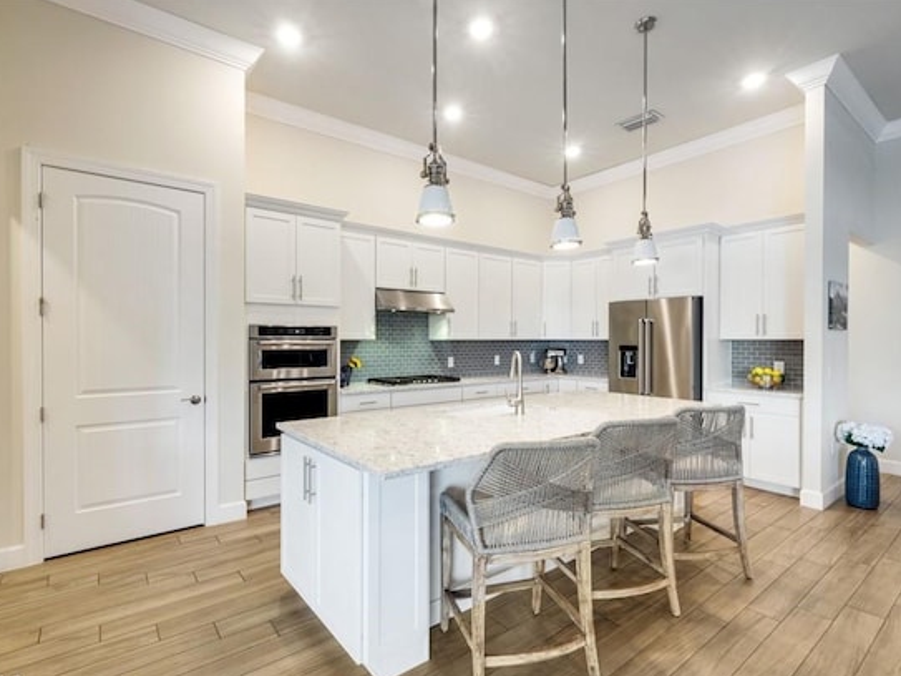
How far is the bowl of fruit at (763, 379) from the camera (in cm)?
443.2
